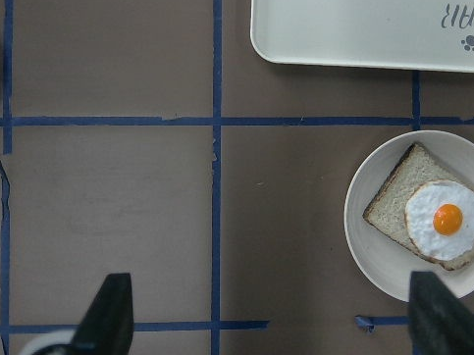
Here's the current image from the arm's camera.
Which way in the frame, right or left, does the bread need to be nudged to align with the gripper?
Left
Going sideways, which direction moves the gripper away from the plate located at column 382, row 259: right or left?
Left
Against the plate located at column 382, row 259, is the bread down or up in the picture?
Up
